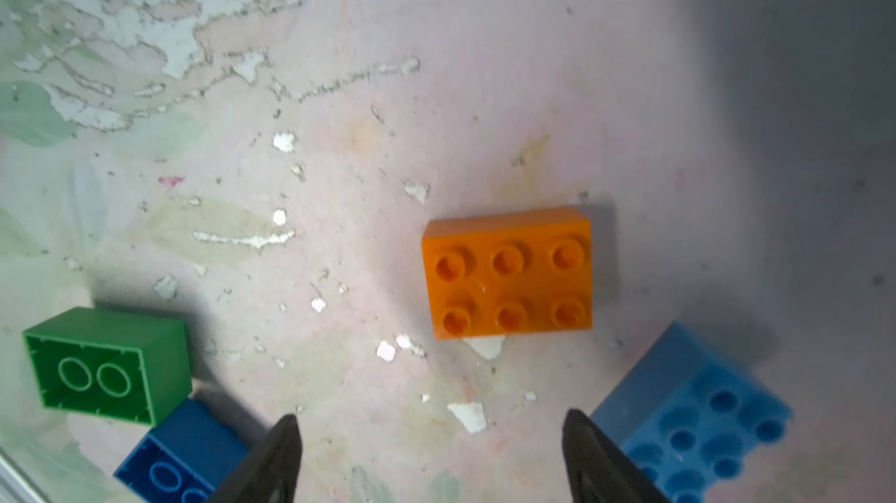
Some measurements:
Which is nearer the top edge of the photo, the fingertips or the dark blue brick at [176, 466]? The fingertips.
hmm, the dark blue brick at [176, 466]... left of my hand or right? Left.
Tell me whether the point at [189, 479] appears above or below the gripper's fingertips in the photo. Below.
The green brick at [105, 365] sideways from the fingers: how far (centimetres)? Left by 11.7 cm.
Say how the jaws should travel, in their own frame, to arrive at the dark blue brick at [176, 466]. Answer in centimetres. Left by 10.1 cm, down by 5.7 cm, forward by 2.3 cm.
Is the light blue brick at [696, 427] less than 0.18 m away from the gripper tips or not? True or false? True.
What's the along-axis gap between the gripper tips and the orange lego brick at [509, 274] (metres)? Approx. 0.022 m.
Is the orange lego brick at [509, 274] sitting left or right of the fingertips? Right.
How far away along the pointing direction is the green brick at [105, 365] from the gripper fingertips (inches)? Approx. 1.2 in.
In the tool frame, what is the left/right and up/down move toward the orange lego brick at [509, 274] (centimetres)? Right by 2.4 cm, up by 3.2 cm.
